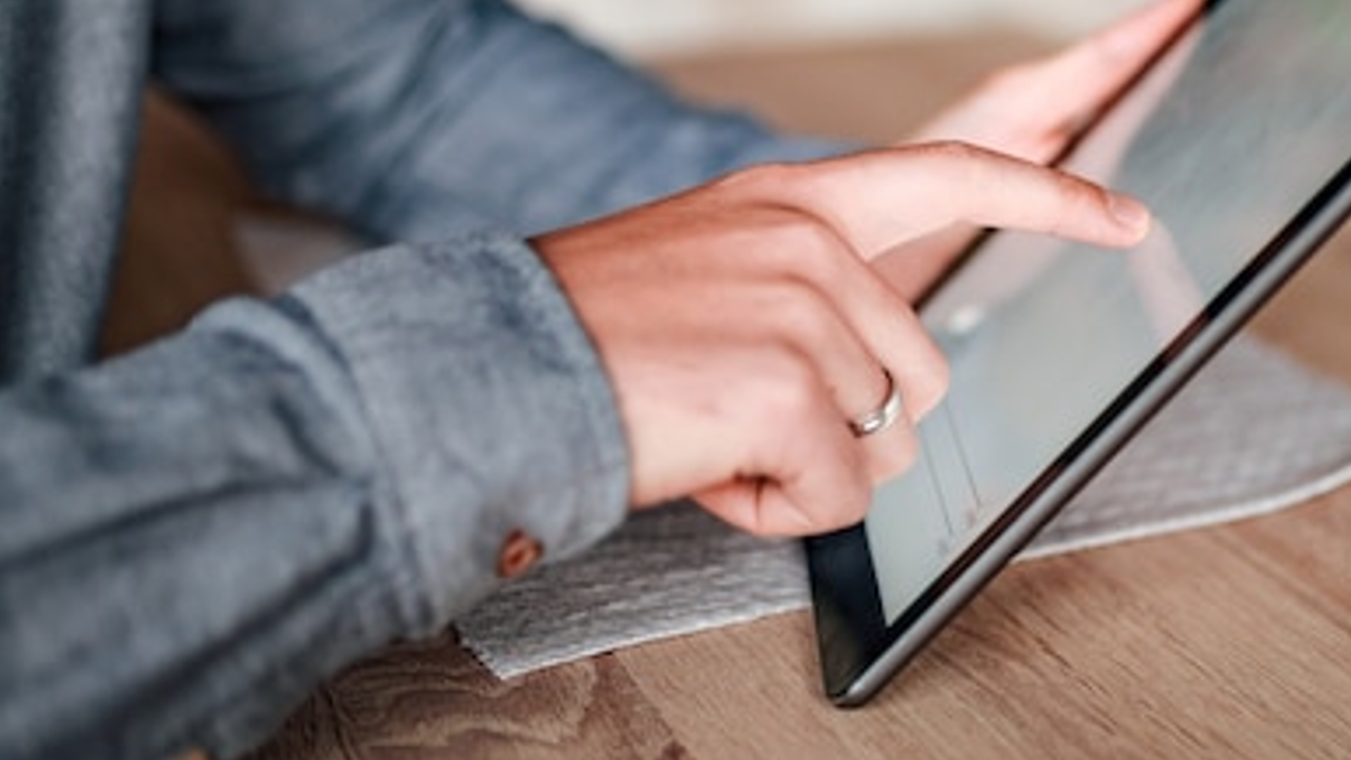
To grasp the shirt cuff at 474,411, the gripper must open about 7.6 cm.
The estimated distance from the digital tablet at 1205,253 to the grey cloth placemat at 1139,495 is 10.4 cm.
